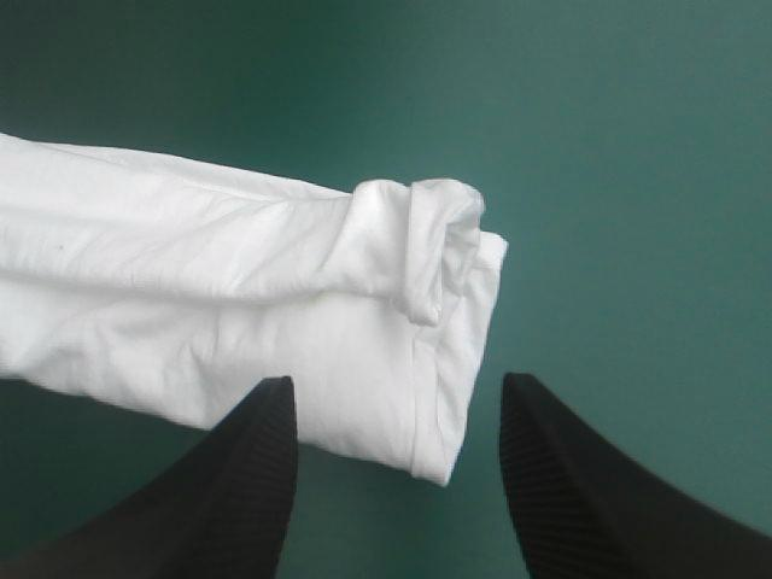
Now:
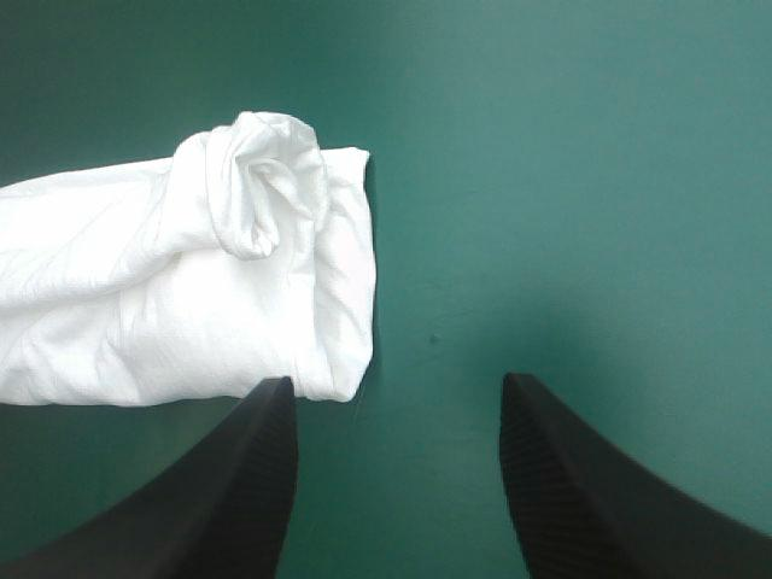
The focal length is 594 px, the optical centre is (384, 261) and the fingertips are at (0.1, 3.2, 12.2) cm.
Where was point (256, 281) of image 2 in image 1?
[391, 341]
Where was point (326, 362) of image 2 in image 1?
[440, 442]
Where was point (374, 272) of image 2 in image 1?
[479, 359]
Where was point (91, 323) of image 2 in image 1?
[172, 326]
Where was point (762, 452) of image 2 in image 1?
out of view
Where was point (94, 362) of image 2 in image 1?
[163, 368]
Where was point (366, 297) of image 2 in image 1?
[467, 382]
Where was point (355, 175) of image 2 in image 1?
[495, 261]
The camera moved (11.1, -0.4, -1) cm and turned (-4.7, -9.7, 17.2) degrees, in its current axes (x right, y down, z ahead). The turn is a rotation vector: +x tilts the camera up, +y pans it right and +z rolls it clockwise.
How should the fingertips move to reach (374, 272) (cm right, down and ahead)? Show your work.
Same point in image 1: (479, 359)
Lens distortion: small
Corrected for the turn = (479, 359) rotated by (4.7, 9.7, -17.2) degrees = (602, 265)
Disparity in x = 602 − 374 = 228 px
Pixels from centre = 602 − 384 = 218 px
Depth = (focal length × move right − pixels from centre × move ahead) ÷ disparity = (594 × 11.1 − 218 × (-1)) ÷ 228 = (6593.4 − (-218)) ÷ 228 = 6811.4 ÷ 228 = 29.9 cm
Right of the camera = (x − centre x) × depth ÷ focal length = (374 − 384) × 29.9 ÷ 594 = -0.5 cm
Down from the camera = (y − centre y) × depth ÷ focal length = (272 − 261) × 29.9 ÷ 594 = 0.6 cm
From the fingertips = (right, down, depth) − fingertips = (-0.5, 0.6, 29.9) − (0.1, 3.2, 12.2) = (-0.6, -2.6, 17.7) cm
If I closed now, would that point be between the fingertips? no
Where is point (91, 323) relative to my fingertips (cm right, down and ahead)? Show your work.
Same point in image 1: (172, 326)
Lens distortion: small
Corrected for the turn = (172, 326) rotated by (4.7, 9.7, -17.2) degrees = (300, 318)
Disparity in x = 300 − 91 = 209 px
Pixels from centre = 300 − 384 = -84 px
Depth = (focal length × move right − pixels from centre × move ahead) ÷ disparity = (594 × 11.1 − (-84) × (-1)) ÷ 209 = (6593.4 − 84) ÷ 209 = 6509.4 ÷ 209 = 31.1 cm
Right of the camera = (x − centre x) × depth ÷ focal length = (91 − 384) × 31.1 ÷ 594 = -15.3 cm
Down from the camera = (y − centre y) × depth ÷ focal length = (323 − 261) × 31.1 ÷ 594 = 3.2 cm
From the fingertips = (right, down, depth) − fingertips = (-15.3, 3.2, 31.1) − (0.1, 3.2, 12.2) = (-15.4, 0.0, 18.9) cm
If I closed now, would that point be between the fingertips? no
